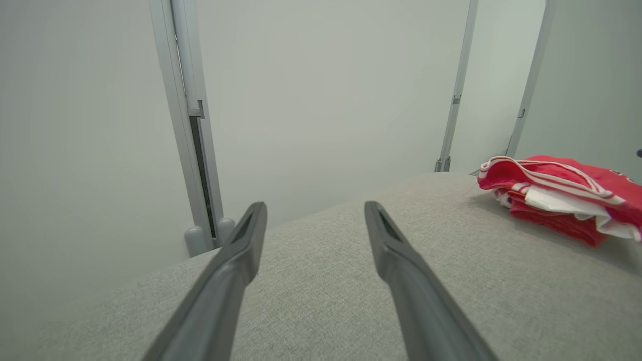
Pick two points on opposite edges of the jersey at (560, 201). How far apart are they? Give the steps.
Real span: about 9.4 cm
Endpoints: (553, 228), (572, 159)
Apparent span = sqrt((572 - 553)^2 + (228 - 159)^2) = 72 px
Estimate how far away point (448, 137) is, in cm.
110.1
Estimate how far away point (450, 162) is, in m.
1.191
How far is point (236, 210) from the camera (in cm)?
60.5
